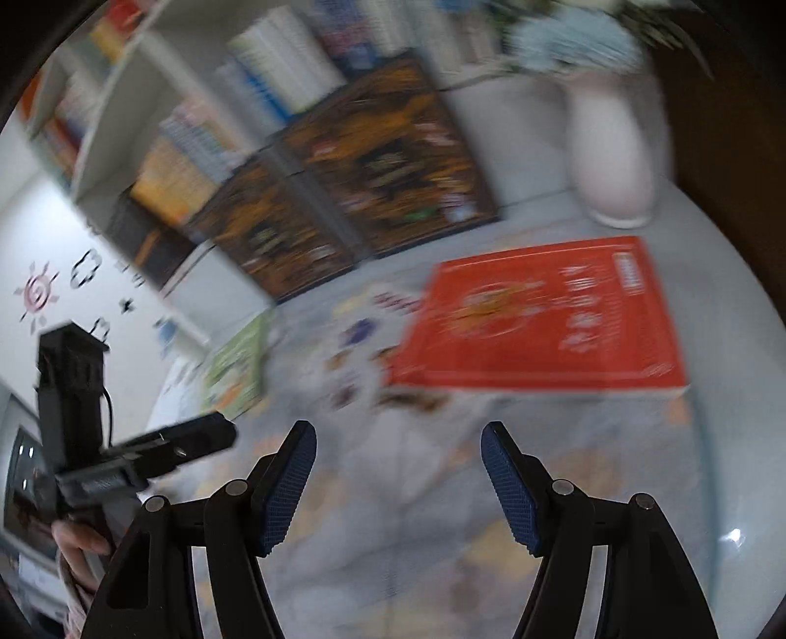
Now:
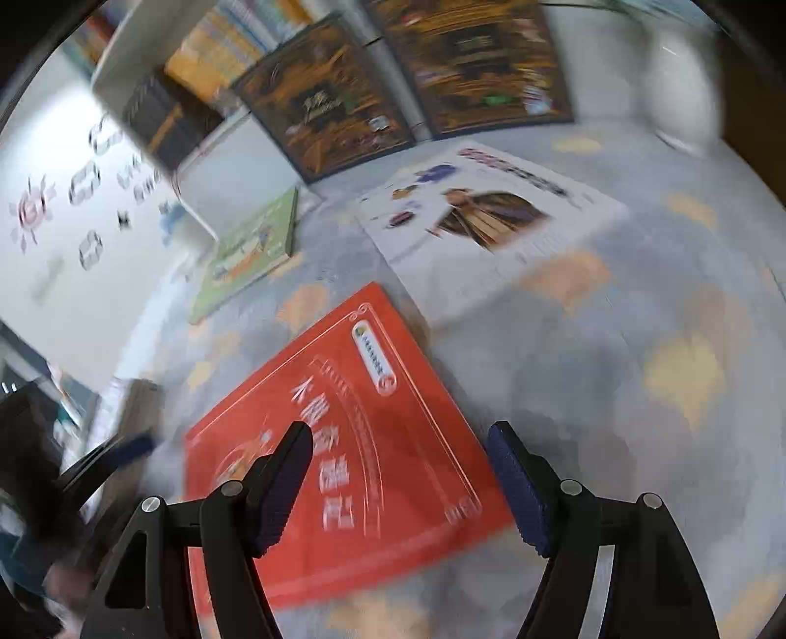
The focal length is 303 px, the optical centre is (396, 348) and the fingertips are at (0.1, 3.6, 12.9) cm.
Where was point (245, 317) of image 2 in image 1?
[233, 452]
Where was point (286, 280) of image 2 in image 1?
[260, 424]
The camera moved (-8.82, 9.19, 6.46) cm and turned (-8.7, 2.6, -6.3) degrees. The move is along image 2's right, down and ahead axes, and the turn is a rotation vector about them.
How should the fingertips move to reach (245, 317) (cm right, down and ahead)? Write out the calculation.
In image 1: (233, 452)
Lens distortion: too large to triangulate
Depth ≈ 28.8 cm
Right of the camera ≈ -15.9 cm
Down from the camera ≈ -3.2 cm
From the fingertips = (right, down, depth) - fingertips = (-15.9, -3.2, 28.8) - (0.1, 3.6, 12.9) = (-16.0, -6.8, 15.9) cm
Between the fingers? no
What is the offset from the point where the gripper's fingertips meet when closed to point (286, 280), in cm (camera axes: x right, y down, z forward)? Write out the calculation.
In image 1: (260, 424)
Lens distortion: too large to triangulate
Depth ≈ 28.9 cm
Right of the camera ≈ -11.3 cm
Down from the camera ≈ -6.9 cm
From the fingertips = (right, down, depth) - fingertips = (-11.3, -6.9, 28.9) - (0.1, 3.6, 12.9) = (-11.4, -10.5, 16.0) cm
Between the fingers? no
